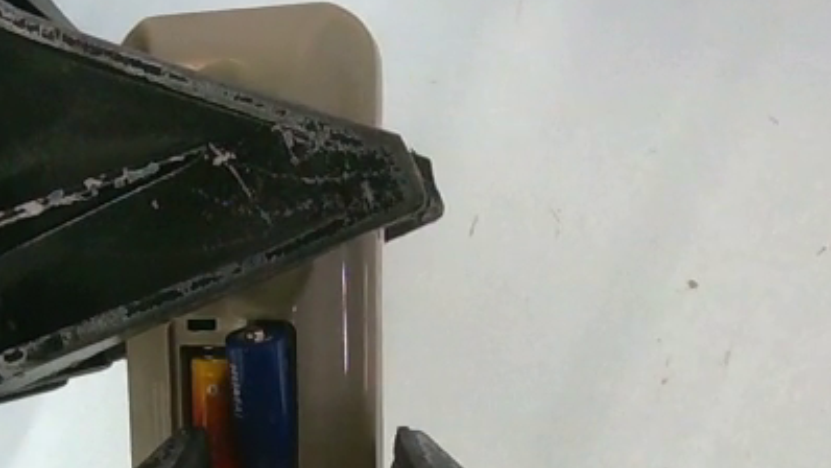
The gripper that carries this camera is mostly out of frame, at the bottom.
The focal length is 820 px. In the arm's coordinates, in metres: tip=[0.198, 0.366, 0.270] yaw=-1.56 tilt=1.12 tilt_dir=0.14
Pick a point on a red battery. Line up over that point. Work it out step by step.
Red battery: at (209, 387)
Going straight down, the gripper lands at: (299, 448)
Gap right in the image: about -0.017 m
Gap up in the image: about 0.012 m
Image right, in the arm's axes = (cos(yaw), sin(yaw)) = (cos(-1.56), sin(-1.56)) = (0.011, -1.000)
Image up, in the arm's axes = (-sin(yaw), cos(yaw)) = (1.000, 0.011)
Move = gap right * image right + gap up * image up = -0.017 * (0.011, -1.000) + 0.012 * (1.000, 0.011) = (0.012, 0.017) m
New position = tip + move = (0.198, 0.366) + (0.012, 0.017) = (0.210, 0.383) m
Distance to move = sqrt(0.012^2 + 0.017^2) = 0.021 m
Lined up already (within 0.02 m)? 0.021 >= 0.02, so no
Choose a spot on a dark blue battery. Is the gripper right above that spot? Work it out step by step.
Dark blue battery: at (262, 349)
Going straight down, the gripper lands at: (299, 448)
Gap right in the image: about -0.005 m
Gap up in the image: about 0.017 m
Image right, in the arm's axes = (cos(yaw), sin(yaw)) = (cos(-1.56), sin(-1.56)) = (0.011, -1.000)
Image up, in the arm's axes = (-sin(yaw), cos(yaw)) = (1.000, 0.011)
Move = gap right * image right + gap up * image up = -0.005 * (0.011, -1.000) + 0.017 * (1.000, 0.011) = (0.017, 0.005) m
New position = tip + move = (0.198, 0.366) + (0.017, 0.005) = (0.215, 0.371) m
Distance to move = sqrt(0.017^2 + 0.005^2) = 0.018 m
Lined up (within 0.02 m)? 0.018 < 0.02, so yes
